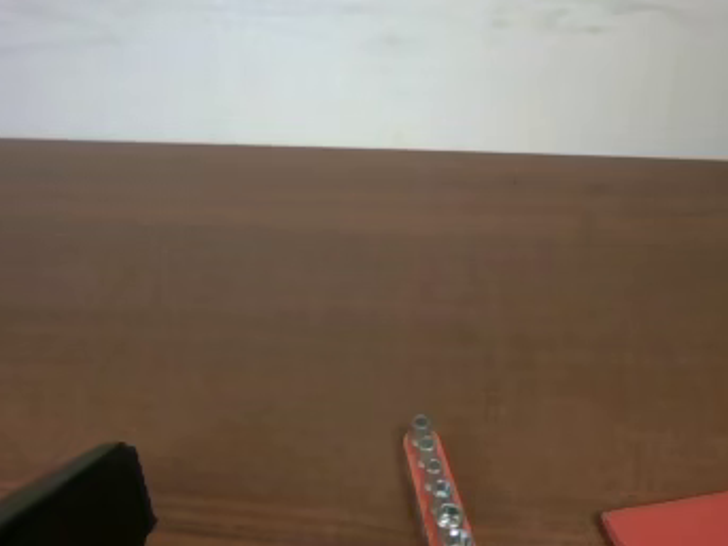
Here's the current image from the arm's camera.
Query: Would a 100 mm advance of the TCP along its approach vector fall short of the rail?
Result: yes
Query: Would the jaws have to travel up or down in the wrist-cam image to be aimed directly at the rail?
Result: down
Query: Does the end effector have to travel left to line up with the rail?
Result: yes
